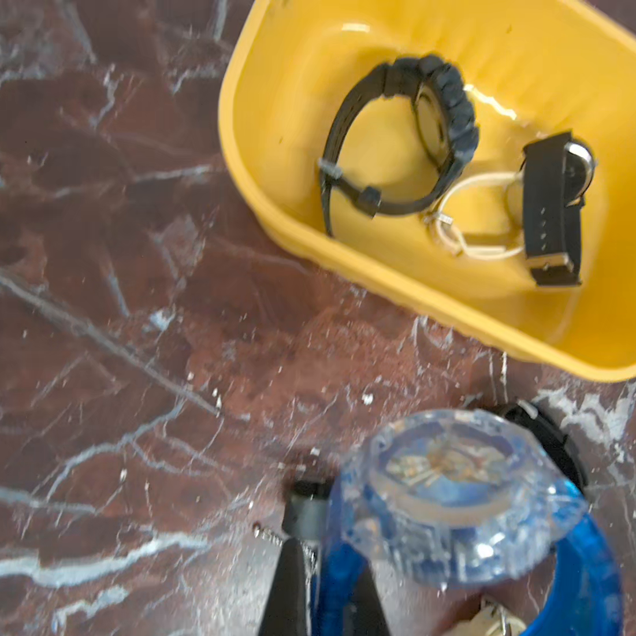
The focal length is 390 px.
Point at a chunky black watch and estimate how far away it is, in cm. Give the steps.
Location: (426, 78)
Opposite edges: (320, 159), (474, 117)
Size in pixels = sqrt((474 - 320)^2 + (159 - 117)^2) = 160 px
Physical size: about 8.0 cm
Distance from the camera = focal length * physical size / size in pixels = 390 * 8.0 / 160 = 19.5 cm
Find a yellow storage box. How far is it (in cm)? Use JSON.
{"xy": [557, 70], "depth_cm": 22.2}
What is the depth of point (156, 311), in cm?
21.1
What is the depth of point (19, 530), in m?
0.194
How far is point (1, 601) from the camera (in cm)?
19.1
